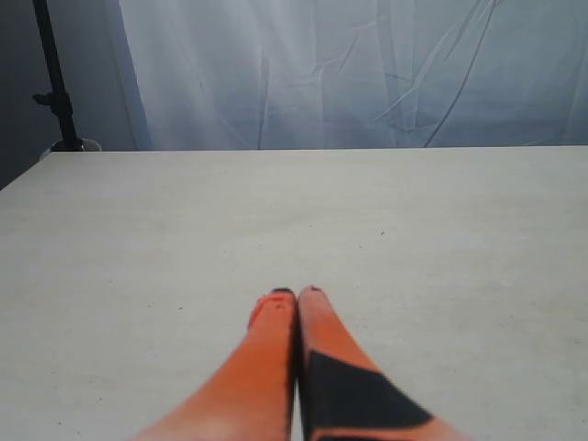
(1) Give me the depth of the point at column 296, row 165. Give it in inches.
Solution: Around 25.8 in.
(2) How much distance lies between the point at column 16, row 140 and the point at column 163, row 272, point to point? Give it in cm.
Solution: My estimate is 64.2 cm.
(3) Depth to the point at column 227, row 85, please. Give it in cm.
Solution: 75.2 cm or so.
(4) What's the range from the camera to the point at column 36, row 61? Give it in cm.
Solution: The camera is 81.4 cm from the point at column 36, row 61.
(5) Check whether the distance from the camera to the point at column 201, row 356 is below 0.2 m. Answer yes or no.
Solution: no
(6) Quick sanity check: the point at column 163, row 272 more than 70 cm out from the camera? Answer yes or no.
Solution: no
